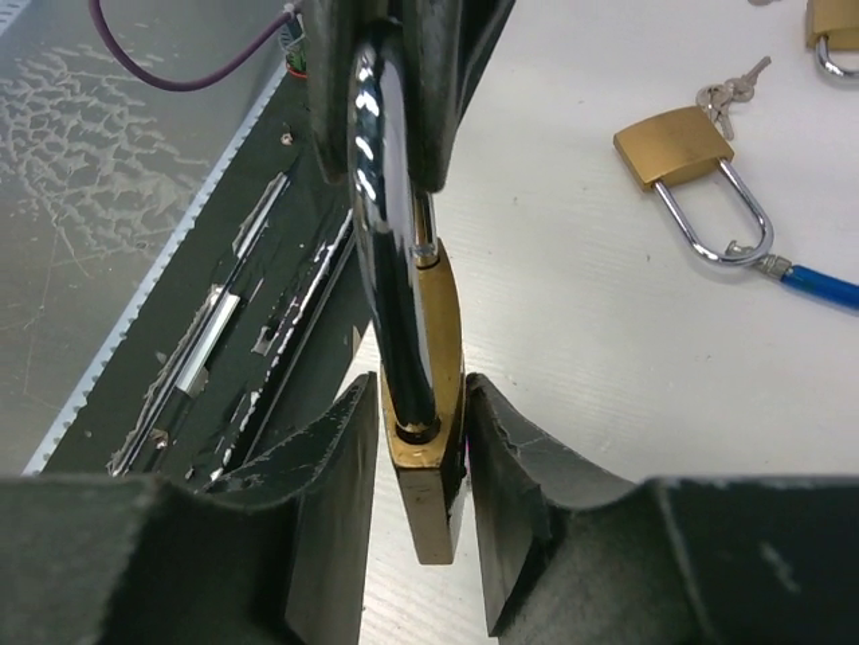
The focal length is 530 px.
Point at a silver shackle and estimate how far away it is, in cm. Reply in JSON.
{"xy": [395, 227], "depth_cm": 7.1}
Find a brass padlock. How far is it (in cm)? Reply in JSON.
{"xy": [669, 148], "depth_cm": 31.8}
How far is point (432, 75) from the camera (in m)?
0.073
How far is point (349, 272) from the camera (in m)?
0.354
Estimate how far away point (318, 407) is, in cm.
32.2
